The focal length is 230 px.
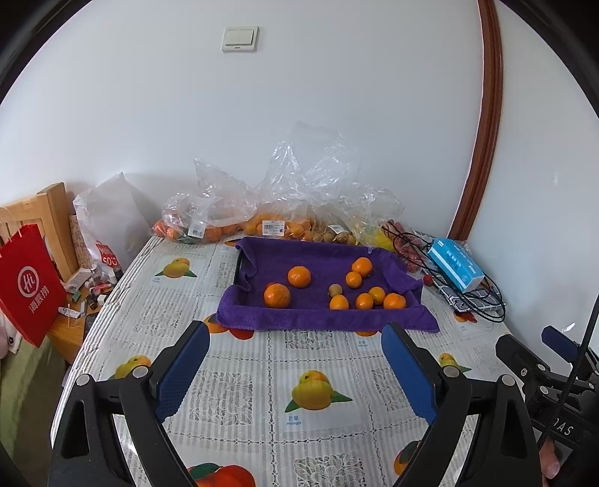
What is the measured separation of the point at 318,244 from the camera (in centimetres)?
50.4

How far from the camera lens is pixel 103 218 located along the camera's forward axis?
16.78 inches

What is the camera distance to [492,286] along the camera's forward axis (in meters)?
0.503

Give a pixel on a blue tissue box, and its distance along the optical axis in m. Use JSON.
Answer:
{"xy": [455, 264], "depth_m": 0.469}

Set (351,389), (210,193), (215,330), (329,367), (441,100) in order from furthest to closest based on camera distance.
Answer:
(441,100), (210,193), (215,330), (329,367), (351,389)

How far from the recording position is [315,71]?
1.430 ft

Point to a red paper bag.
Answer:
(26, 281)

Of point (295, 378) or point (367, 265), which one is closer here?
point (295, 378)

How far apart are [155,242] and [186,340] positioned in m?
0.495

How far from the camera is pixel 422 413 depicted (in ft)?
0.196

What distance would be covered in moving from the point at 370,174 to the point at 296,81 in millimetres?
333

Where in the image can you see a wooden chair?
(52, 214)

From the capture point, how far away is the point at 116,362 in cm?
22.6

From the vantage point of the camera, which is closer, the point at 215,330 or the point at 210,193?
the point at 215,330

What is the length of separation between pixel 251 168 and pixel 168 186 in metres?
0.254

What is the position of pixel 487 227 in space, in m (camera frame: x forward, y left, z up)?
(0.565, -0.640, 0.108)

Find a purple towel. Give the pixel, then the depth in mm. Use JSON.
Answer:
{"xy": [318, 318], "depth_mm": 334}

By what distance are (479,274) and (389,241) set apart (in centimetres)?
25.9

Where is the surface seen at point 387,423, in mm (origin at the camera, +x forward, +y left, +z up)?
(220, -116, -206)

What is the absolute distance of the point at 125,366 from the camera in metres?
0.228

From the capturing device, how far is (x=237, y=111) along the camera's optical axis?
48.5 cm
